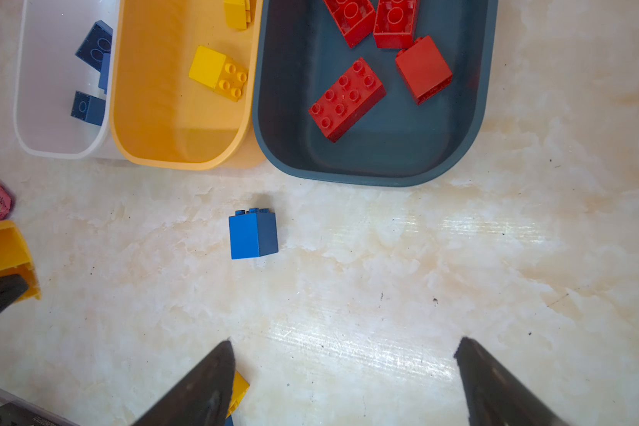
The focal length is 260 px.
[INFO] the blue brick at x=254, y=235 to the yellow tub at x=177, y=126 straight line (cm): 17.2
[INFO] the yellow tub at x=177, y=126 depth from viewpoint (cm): 30.1
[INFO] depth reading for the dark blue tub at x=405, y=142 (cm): 22.7
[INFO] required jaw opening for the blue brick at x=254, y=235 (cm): 4.3
